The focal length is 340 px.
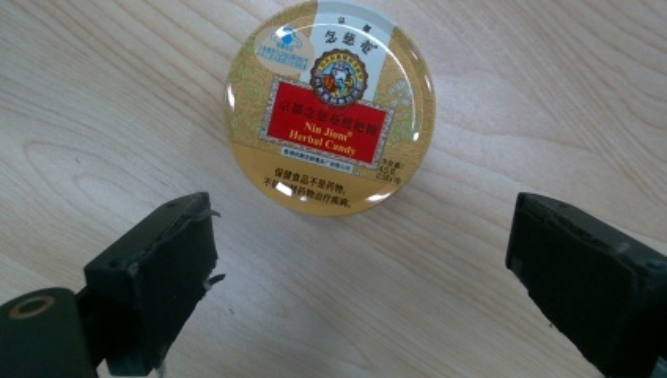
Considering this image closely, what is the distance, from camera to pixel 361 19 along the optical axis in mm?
105

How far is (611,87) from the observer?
0.136m

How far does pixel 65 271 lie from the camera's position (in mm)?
143

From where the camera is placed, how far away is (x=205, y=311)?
0.487ft

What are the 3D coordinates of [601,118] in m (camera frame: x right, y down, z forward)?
(0.110, -0.028, 0.139)

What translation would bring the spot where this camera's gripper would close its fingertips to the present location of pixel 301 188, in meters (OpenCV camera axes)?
(-0.020, -0.007, 0.003)

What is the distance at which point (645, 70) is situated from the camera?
13.5 centimetres

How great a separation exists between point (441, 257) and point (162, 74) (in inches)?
5.29

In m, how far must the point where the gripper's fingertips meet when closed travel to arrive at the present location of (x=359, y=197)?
0.006

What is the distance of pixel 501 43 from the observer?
131mm

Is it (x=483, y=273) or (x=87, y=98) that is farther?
(x=483, y=273)

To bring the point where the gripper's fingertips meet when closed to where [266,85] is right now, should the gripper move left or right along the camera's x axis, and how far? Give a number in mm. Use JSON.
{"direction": "left", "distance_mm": 30}

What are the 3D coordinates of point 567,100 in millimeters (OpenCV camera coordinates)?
(94, -36, 136)

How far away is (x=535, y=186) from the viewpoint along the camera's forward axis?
0.143 metres

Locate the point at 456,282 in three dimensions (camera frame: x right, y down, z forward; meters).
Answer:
(0.055, 0.042, 0.151)

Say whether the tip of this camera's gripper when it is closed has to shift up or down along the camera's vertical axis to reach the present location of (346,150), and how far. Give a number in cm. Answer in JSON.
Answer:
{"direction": "up", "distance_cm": 1.9}

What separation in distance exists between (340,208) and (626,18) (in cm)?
13.3

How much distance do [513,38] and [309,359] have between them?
160mm

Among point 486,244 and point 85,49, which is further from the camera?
point 486,244

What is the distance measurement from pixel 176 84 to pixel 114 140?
3.4 cm

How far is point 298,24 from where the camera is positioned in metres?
0.105

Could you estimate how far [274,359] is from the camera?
0.508 ft

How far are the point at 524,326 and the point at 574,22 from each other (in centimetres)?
13.0

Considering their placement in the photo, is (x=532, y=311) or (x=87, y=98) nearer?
(x=87, y=98)

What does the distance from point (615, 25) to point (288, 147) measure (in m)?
0.135
